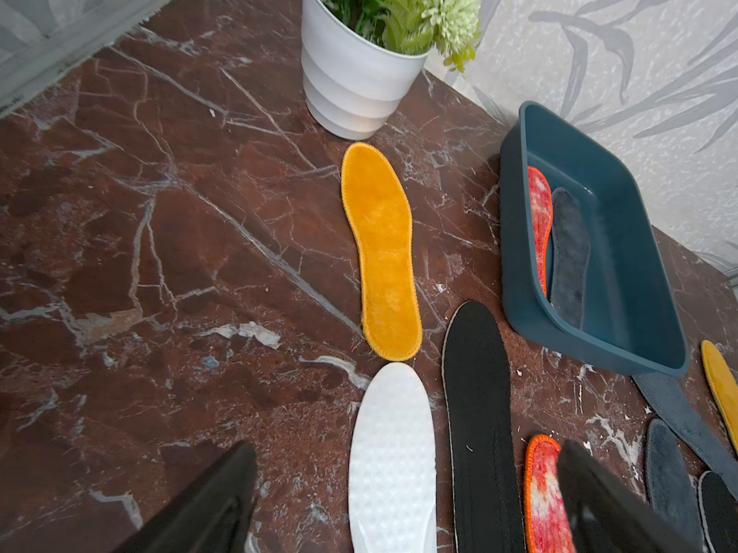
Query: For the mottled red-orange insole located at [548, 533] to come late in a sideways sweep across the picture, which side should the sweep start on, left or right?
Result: Left
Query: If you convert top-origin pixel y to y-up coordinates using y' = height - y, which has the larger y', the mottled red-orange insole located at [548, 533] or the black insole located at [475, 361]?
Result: The black insole
